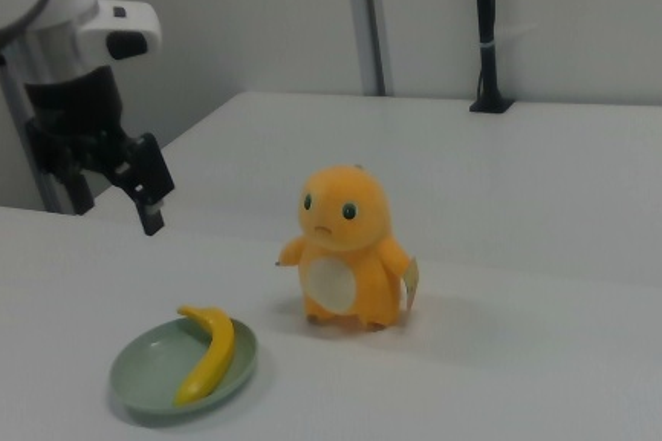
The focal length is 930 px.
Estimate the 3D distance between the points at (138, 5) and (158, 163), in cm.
13.6
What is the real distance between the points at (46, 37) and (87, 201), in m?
0.22
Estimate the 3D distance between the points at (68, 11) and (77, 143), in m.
0.14
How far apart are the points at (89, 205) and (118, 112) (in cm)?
14.1
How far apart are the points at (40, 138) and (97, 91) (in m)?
0.11
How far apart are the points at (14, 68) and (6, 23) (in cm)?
10.4
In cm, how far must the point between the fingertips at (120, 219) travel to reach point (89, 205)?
4.4
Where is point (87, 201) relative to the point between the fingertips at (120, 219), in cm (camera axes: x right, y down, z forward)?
-3.6, -2.0, 1.7
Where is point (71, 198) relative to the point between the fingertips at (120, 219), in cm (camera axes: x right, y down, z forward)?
-4.8, -2.1, 0.0
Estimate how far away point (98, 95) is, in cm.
79.8
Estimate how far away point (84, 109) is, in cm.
79.4
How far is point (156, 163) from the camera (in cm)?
83.2
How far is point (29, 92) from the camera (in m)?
0.79
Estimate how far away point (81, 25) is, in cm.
75.4
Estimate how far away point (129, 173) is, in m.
0.85
